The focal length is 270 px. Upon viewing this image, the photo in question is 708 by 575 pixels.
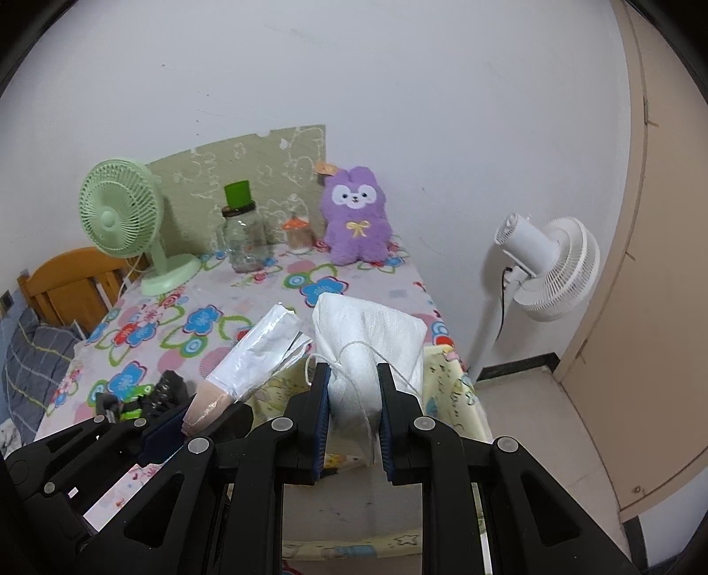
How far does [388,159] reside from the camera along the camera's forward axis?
0.56 meters

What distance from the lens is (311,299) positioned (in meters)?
0.45

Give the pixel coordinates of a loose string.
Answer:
[354, 381]

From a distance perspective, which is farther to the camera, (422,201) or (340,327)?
(422,201)

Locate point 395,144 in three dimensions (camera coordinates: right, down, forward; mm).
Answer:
(100, -362, 542)

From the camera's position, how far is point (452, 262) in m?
0.73

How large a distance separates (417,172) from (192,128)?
0.55 meters

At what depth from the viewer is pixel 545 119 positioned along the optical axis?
18.74 inches

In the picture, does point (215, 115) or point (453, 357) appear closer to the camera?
point (453, 357)

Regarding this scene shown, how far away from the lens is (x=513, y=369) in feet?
3.70

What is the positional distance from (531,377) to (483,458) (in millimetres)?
1376

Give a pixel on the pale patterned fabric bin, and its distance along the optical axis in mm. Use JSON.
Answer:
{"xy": [447, 389], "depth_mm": 202}

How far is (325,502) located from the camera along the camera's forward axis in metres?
0.19

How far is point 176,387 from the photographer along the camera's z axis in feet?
0.86

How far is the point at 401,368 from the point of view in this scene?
137mm

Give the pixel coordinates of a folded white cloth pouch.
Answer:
(367, 341)

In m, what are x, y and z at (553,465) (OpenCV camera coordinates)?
(0.816, 0.658, 0.726)

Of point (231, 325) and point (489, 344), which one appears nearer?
point (231, 325)

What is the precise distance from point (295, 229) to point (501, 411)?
42.66 inches

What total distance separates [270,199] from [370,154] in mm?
257
